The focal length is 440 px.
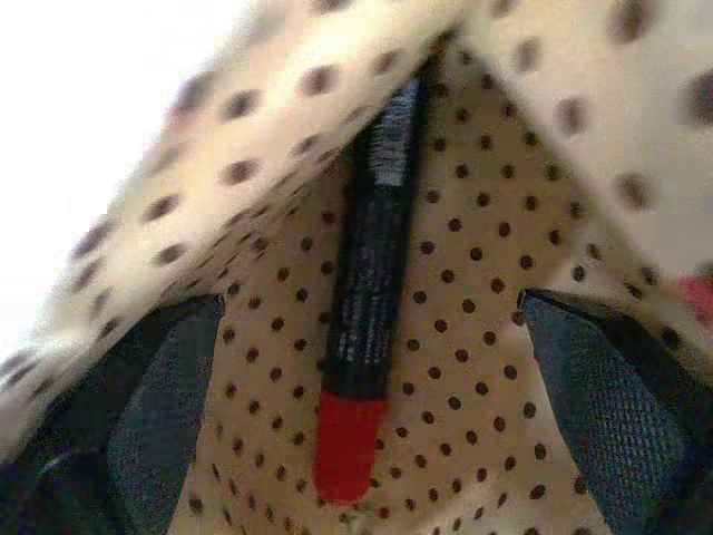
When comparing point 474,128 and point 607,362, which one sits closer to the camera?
point 607,362

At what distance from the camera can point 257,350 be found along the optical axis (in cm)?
13.9

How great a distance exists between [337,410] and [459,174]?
0.262 ft

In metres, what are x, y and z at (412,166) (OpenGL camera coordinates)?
(0.018, 0.029, -0.125)

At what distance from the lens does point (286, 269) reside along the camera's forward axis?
13.8 centimetres

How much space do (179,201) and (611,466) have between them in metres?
0.079

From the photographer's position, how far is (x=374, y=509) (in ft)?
0.462

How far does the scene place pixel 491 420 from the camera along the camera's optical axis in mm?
131

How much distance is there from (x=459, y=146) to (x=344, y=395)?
8.1cm

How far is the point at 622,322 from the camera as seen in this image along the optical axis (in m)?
0.075

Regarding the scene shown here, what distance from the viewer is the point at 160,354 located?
70mm

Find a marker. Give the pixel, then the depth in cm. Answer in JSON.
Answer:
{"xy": [363, 334], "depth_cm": 12.8}

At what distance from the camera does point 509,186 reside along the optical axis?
125 mm

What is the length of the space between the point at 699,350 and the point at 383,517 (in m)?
0.104

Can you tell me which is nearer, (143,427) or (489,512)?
(143,427)

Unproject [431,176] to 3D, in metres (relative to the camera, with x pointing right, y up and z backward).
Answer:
(0.024, 0.027, -0.131)

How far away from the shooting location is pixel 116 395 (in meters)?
0.062
